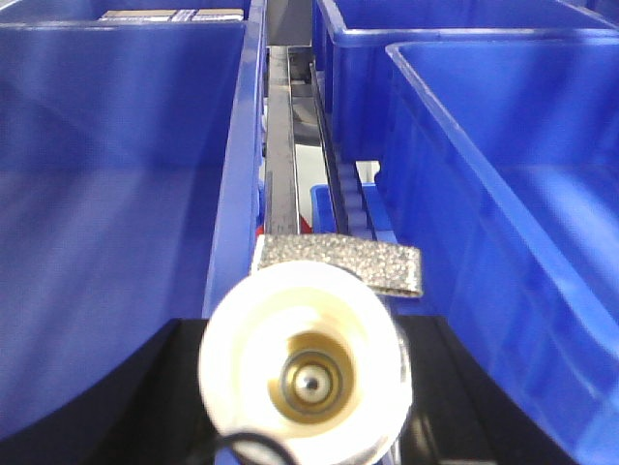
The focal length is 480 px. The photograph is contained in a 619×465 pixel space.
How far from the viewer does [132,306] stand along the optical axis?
0.395 meters

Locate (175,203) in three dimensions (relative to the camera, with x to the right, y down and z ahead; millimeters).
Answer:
(-130, -8, 507)

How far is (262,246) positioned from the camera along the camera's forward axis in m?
0.121

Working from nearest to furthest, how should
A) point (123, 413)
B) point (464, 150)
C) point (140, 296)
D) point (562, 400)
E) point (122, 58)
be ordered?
point (123, 413)
point (562, 400)
point (464, 150)
point (140, 296)
point (122, 58)

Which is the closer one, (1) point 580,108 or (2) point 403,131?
(2) point 403,131

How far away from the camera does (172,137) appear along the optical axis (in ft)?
1.784

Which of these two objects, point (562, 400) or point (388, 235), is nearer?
point (562, 400)

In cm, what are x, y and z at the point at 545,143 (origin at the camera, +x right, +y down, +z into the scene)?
(29.6, -8.1, 57.5)

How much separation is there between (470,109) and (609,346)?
1.313 ft

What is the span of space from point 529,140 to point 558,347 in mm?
415

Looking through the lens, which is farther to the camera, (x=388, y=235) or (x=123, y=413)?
(x=388, y=235)

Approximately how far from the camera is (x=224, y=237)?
22.4cm

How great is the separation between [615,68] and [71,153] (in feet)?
2.010

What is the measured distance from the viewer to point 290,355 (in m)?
0.092

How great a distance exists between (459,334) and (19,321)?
339 millimetres

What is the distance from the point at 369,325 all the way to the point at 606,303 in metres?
0.425

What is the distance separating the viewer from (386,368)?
85mm

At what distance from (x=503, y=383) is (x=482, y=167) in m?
0.125

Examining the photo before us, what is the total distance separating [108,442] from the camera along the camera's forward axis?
0.069 metres

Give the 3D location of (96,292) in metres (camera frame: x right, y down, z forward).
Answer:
(-0.171, 0.069, 0.408)

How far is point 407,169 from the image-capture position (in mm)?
444

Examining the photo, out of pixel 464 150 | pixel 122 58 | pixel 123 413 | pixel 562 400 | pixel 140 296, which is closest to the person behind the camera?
pixel 123 413

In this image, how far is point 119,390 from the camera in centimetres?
8.2
